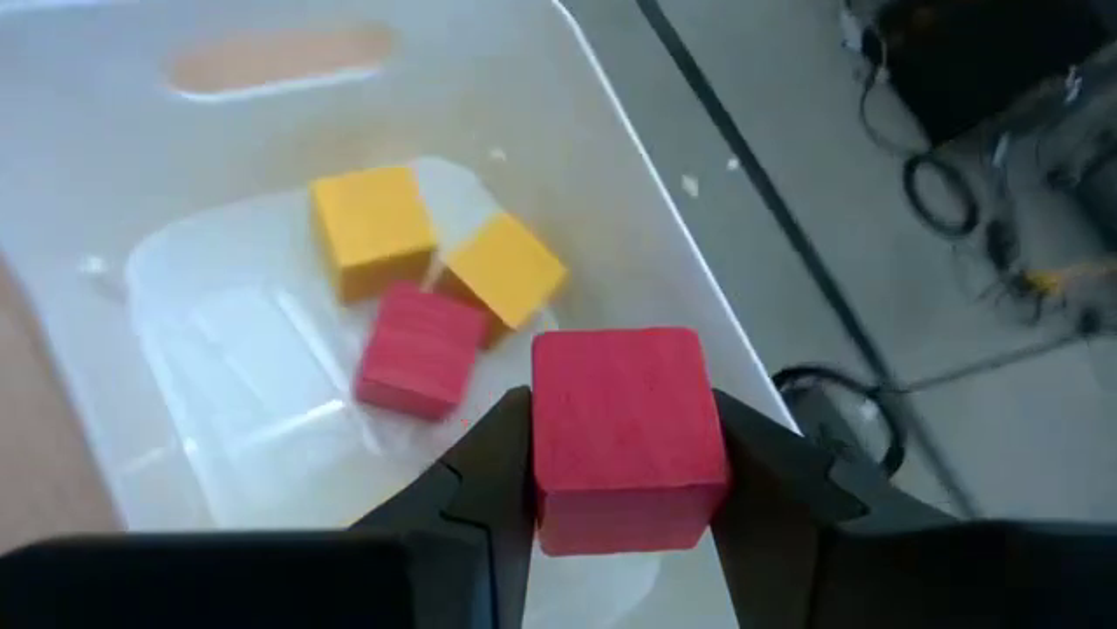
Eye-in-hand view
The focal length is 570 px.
Question: If the yellow cube near column 374, row 226 is struck on the side facing toward the red cube near column 625, row 427, which way does it get knocked from the camera's view, left or right?
Answer: left

Question: If you slide a card upward over the picture from the bottom, which of the yellow cube near column 374, row 226 or the red cube near column 625, row 427 disappears later?
Answer: the yellow cube

Question: If you slide a card upward over the picture from the bottom, which of the yellow cube near column 374, row 226 or the red cube near column 625, row 427 disappears sooner?
Answer: the red cube

Question: If the yellow cube near column 374, row 226 and the red cube near column 625, row 427 swapped places, would the yellow cube near column 374, row 226 end up farther right in the picture?
Answer: yes

Question: If two balls were rolled at equal speed straight from the camera, one to the red cube near column 625, row 427 and one to the yellow cube near column 374, row 226, which object would be hit first, the yellow cube near column 374, row 226 or the red cube near column 625, row 427?
Answer: the red cube

